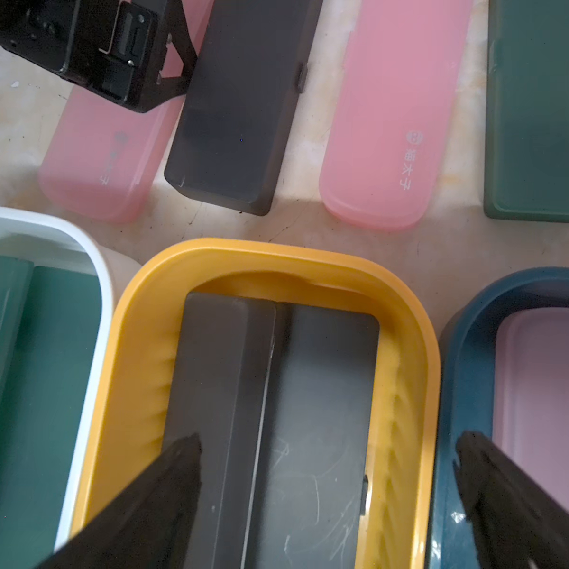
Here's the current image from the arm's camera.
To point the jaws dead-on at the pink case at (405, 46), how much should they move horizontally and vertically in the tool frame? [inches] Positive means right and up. (2.0, 4.9)
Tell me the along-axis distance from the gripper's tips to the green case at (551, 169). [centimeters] 14.9
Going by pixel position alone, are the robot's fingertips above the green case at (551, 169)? no
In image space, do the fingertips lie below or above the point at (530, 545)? above
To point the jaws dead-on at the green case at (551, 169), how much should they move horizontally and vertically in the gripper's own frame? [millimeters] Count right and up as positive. (137, 57)
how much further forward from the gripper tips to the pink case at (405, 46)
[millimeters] 210
